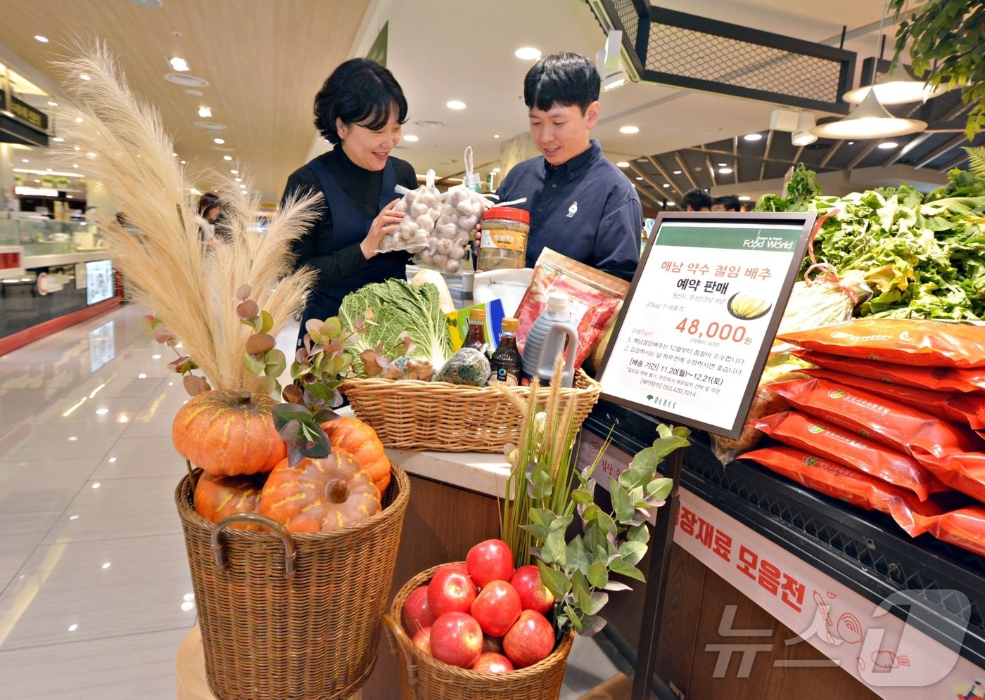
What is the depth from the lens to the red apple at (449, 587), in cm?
95.8
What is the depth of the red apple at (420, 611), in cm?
102.1
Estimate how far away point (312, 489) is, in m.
0.904
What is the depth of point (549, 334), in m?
1.170
